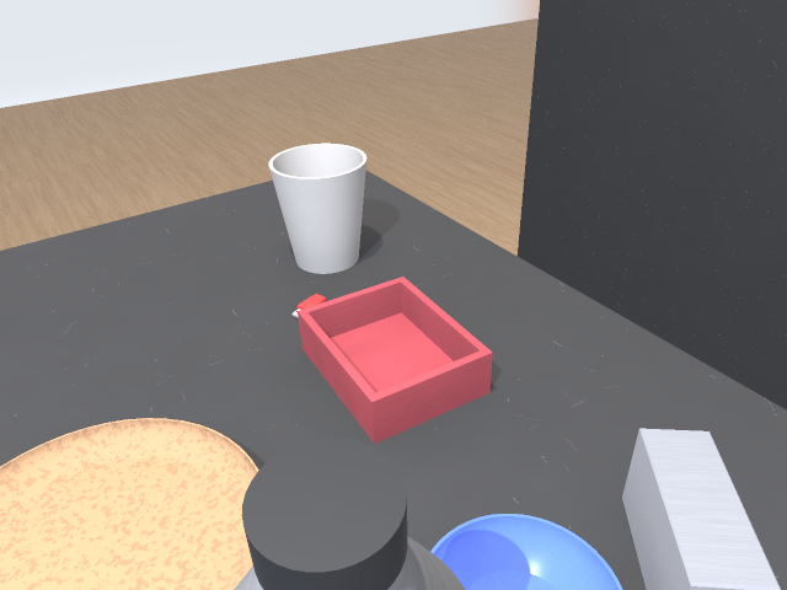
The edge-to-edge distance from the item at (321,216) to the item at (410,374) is 7.4 cm.
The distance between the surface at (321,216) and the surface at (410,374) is 15.0 cm.
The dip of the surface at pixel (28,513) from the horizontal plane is 0°.
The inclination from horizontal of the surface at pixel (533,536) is 52°.
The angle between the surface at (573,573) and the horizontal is 43°.
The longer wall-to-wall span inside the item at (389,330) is 9.1 cm.
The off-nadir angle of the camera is 57°.
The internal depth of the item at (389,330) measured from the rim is 2.6 cm.
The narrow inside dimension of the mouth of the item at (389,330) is 7.0 cm.
